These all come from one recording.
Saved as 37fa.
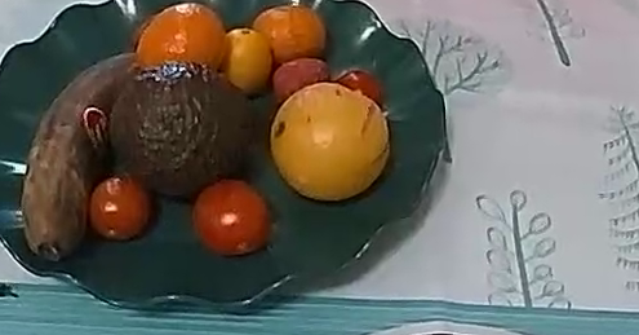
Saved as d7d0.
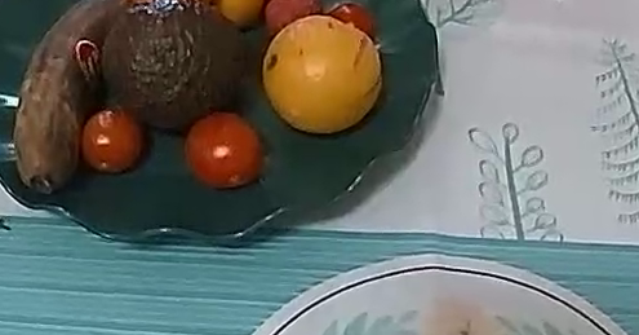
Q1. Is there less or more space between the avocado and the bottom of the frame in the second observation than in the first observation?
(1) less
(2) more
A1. (2)

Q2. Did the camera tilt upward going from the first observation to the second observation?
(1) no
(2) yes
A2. (1)

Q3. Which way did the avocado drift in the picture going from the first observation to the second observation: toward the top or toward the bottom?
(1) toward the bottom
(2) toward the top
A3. (2)

